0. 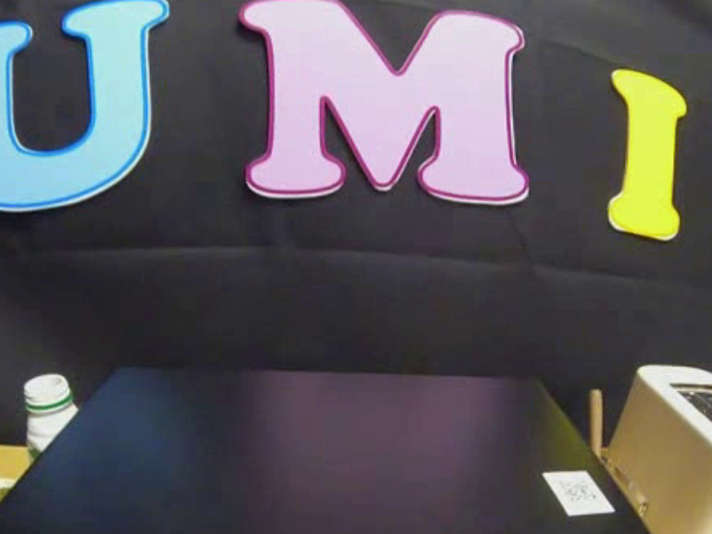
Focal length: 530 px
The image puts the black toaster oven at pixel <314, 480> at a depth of 23.1 centimeters.
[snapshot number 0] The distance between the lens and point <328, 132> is 63.8 centimeters.
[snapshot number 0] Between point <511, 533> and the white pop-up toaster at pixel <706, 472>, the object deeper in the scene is the white pop-up toaster at pixel <706, 472>.
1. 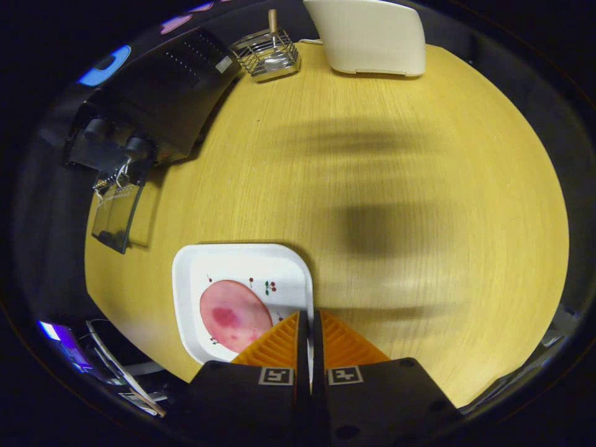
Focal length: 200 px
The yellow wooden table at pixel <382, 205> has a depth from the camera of 14.2 centimeters.
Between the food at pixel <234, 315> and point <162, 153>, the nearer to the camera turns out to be the food at pixel <234, 315>.
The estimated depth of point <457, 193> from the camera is 12.0 centimeters.
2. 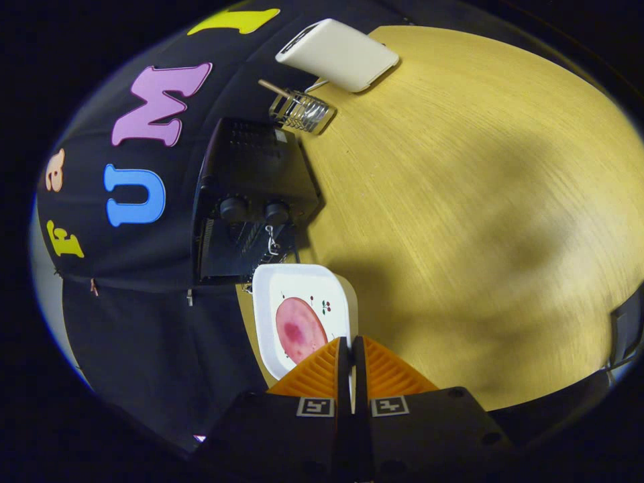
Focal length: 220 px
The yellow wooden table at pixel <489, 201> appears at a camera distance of 14.7 centimeters.
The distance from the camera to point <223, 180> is 24.8 centimeters.
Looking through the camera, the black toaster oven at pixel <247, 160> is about 29.0 centimeters away.
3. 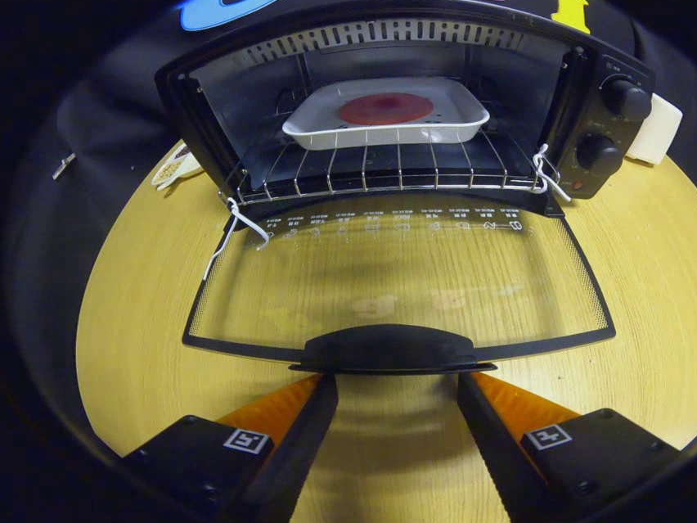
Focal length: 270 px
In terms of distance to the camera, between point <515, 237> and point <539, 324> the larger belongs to point <515, 237>.
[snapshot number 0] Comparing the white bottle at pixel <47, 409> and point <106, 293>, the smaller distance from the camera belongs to the white bottle at pixel <47, 409>.
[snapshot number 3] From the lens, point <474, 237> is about 19.3 centimeters away.
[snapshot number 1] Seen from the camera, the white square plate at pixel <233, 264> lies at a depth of 17.3 centimeters.
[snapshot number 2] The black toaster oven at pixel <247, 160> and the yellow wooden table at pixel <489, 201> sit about 30.5 centimeters from each other.
